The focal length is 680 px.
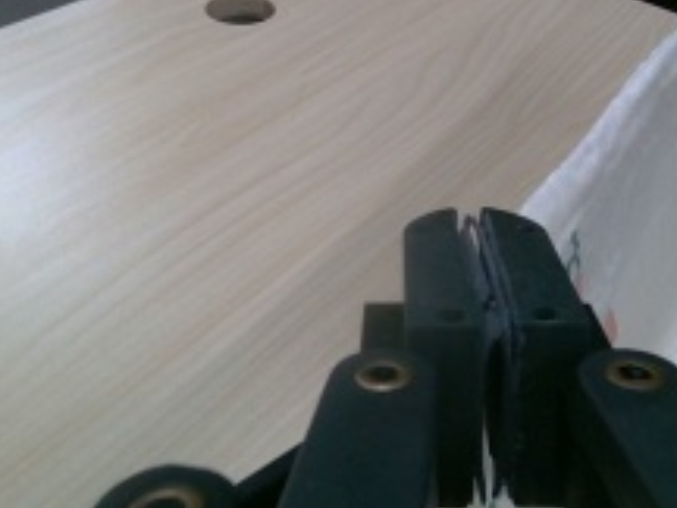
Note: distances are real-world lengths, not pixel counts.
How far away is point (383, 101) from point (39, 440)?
0.858 feet

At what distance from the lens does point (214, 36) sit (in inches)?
18.12

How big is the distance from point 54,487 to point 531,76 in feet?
1.183

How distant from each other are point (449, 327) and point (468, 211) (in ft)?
0.898

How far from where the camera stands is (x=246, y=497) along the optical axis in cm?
6.6

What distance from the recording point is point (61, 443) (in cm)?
25.4

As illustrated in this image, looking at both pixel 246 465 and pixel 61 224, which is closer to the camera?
pixel 246 465

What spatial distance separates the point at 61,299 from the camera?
29.9 centimetres

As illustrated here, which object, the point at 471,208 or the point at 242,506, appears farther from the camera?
the point at 471,208

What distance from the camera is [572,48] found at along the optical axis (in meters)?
0.474

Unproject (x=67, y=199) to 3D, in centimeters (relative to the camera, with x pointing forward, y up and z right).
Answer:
(34.4, 2.7, -13.0)

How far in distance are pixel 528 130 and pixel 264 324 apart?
20.9 cm

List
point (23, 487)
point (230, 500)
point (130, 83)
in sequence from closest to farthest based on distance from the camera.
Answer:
point (230, 500) → point (23, 487) → point (130, 83)

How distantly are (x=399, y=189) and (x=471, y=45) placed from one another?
0.171 m

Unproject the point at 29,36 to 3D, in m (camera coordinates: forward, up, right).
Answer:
(0.450, 0.140, -0.196)

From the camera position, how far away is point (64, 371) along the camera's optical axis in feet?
0.902

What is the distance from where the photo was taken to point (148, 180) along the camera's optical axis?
0.356m

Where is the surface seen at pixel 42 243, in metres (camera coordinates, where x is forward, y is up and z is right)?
(0.322, 0.005, -0.133)

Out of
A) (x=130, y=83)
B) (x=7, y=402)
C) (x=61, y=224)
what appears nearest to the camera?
(x=7, y=402)

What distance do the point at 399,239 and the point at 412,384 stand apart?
26.3 cm

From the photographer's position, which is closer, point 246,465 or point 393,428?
point 393,428

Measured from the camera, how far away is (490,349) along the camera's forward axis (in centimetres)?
8.3

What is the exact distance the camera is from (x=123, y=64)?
0.430 m
